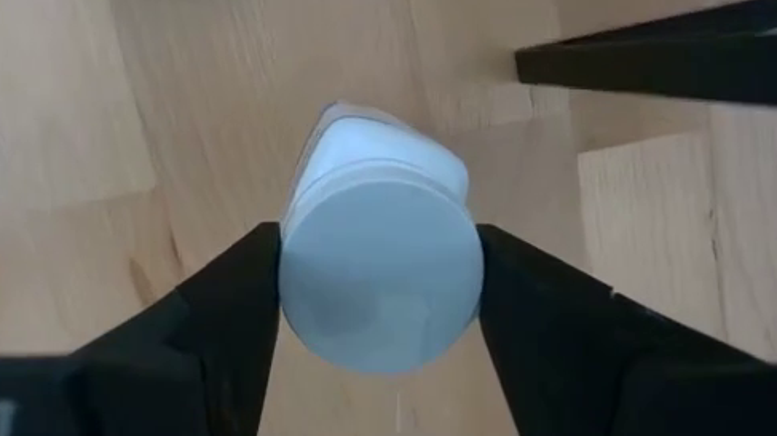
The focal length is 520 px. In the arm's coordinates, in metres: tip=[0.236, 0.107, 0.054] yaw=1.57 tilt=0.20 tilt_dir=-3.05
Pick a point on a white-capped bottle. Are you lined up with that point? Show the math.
White-capped bottle: pixel (382, 277)
Where the gripper would land: (382, 246)
Gap right in the picture ≈ -0.002 m
Gap up in the picture ≈ -0.001 m
Picture right, in the arm's axes = (cos(yaw), sin(yaw)) = (cos(1.57), sin(1.57)) = (0.001, 1.000)
Picture up, in the arm's axes = (-sin(yaw), cos(yaw)) = (-1.000, 0.001)
Move = gap right × picture right + gap up × picture up = -0.002 × (0.001, 1.000) + (-0.001) × (-1.000, 0.001) = (0.001, -0.002) m
New position = tip + move = (0.236, 0.107) + (0.001, -0.002) = (0.237, 0.105) m
Length of the move = √(0.001² + (-0.002)²) = 0.002 m
Lined up (within 0.02 m)? 0.002 < 0.02, so yes
